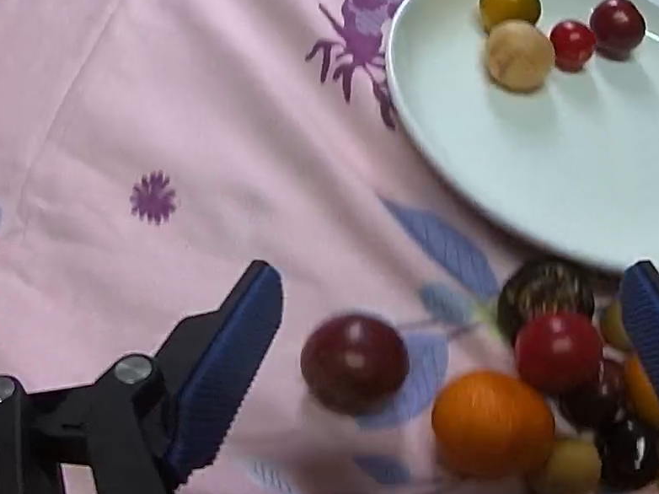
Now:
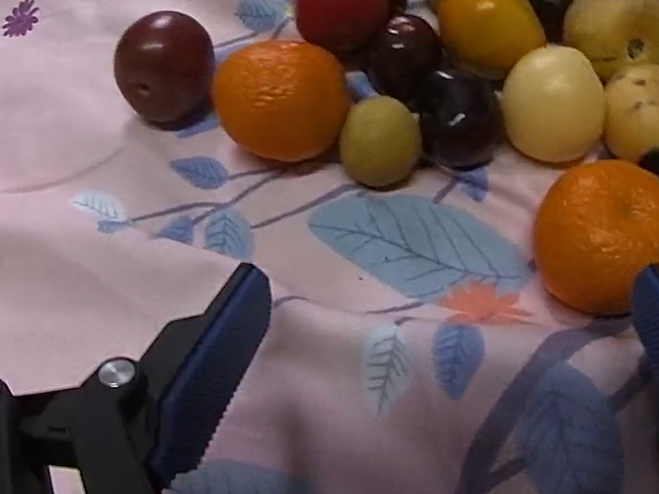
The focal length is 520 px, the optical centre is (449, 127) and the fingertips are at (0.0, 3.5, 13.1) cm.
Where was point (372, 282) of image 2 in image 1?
out of view
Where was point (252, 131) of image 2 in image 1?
[456, 466]
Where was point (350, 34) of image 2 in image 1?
[565, 383]
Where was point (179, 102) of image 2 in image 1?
[372, 409]
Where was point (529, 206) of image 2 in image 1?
out of view
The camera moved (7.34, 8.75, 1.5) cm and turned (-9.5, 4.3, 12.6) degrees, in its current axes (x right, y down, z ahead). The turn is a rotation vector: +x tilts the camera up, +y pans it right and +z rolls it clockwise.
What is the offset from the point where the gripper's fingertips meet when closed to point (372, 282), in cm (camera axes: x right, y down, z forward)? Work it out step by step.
Match in image 1: out of view, so can't triangulate
Depth by eye ≈ 14.9 cm
Right of the camera ≈ -2.3 cm
Down from the camera ≈ 4.6 cm
Offset = (right, down, depth) - fingertips = (-2.3, 4.6, 14.9) - (0.0, 3.5, 13.1) = (-2.3, 1.1, 1.8) cm
If I closed now, would that point be between the fingertips? maybe
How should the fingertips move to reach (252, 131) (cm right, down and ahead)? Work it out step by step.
Match in image 1: (456, 466)
Lens distortion: too large to triangulate
Depth by eye ≈ 15.3 cm
Right of the camera ≈ -6.1 cm
Down from the camera ≈ 0.1 cm
Offset = (right, down, depth) - fingertips = (-6.1, 0.1, 15.3) - (0.0, 3.5, 13.1) = (-6.1, -3.4, 2.2) cm
If I closed now, would that point be between the fingertips? no
